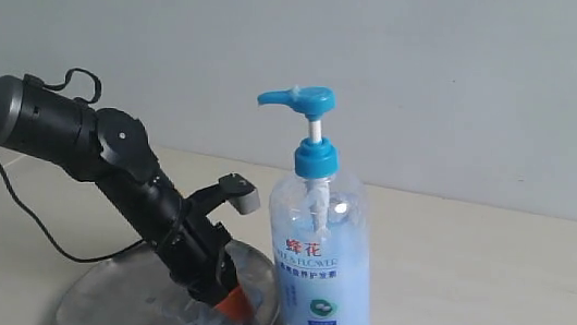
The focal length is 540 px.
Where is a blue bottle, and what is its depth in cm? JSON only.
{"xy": [318, 203], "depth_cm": 43.9}
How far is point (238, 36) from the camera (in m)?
0.776
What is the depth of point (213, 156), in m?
0.933
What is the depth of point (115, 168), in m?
0.460
